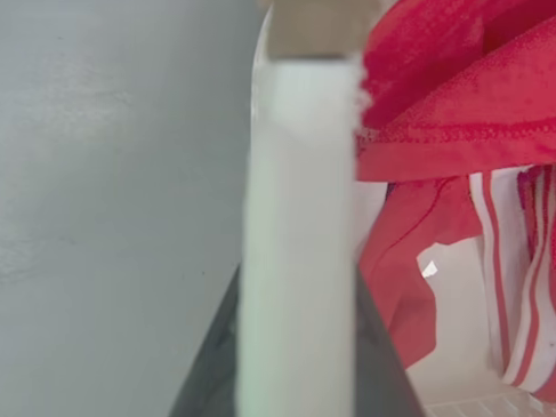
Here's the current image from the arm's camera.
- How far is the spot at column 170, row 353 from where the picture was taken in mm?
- 247 mm
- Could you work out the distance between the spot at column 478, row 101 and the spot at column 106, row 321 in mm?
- 172 mm
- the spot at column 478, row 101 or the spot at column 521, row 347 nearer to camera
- the spot at column 478, row 101
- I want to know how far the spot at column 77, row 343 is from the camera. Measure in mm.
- 240 mm
